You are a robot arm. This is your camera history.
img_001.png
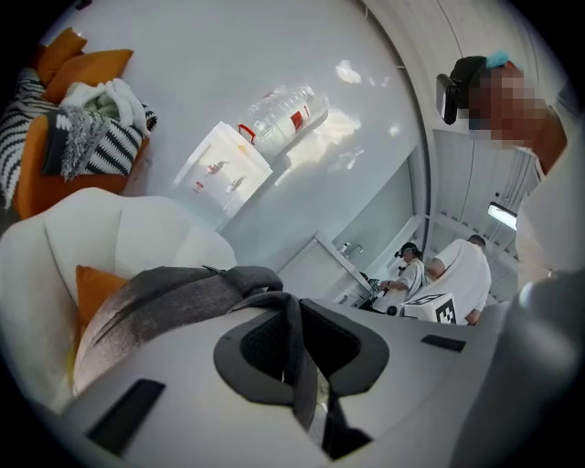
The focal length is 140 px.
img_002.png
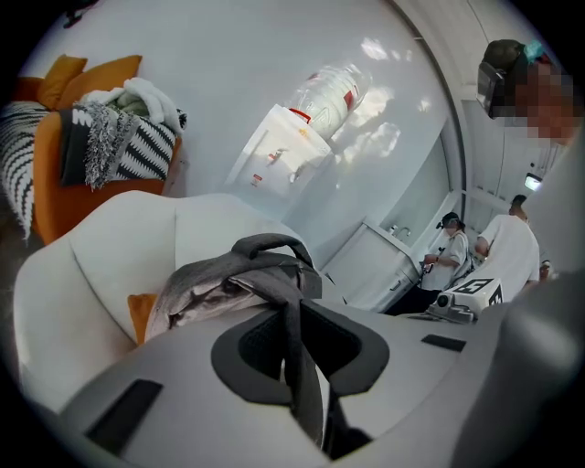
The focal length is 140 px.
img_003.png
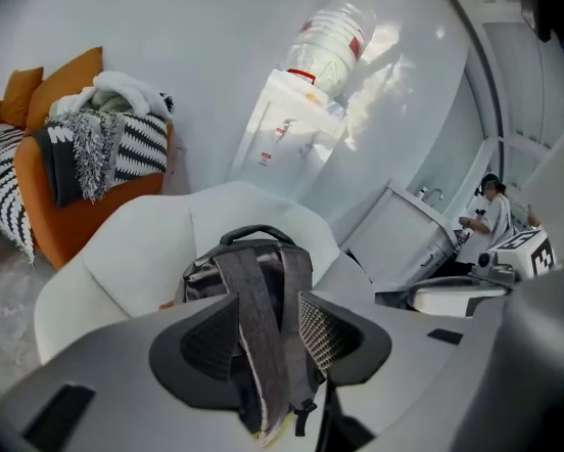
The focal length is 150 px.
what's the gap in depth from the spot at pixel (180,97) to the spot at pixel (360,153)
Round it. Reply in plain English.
Roughly 1 ft.
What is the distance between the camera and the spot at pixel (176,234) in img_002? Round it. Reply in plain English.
I'd say 1 ft.
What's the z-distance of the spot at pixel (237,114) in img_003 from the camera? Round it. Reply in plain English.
It's about 2 ft away.
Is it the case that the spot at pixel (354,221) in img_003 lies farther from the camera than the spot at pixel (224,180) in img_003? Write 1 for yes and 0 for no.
1
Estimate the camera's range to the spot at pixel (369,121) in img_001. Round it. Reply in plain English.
It's 3 ft away.
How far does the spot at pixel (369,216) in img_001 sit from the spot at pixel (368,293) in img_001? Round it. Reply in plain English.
~3 ft
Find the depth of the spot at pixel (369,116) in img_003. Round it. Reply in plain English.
It's about 2 ft away.
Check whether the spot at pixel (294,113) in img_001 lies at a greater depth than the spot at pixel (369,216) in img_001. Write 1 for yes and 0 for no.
0
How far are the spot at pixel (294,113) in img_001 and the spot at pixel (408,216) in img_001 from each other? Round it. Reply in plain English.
~9 ft
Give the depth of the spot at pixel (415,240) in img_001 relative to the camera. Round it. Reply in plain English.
Estimated at 9 ft.
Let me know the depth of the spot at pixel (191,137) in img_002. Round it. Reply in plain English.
I'd estimate 2 ft.
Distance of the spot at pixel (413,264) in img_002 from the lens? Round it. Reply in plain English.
I'd say 3 ft.
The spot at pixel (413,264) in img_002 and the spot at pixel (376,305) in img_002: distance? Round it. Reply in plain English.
Roughly 2 ft.
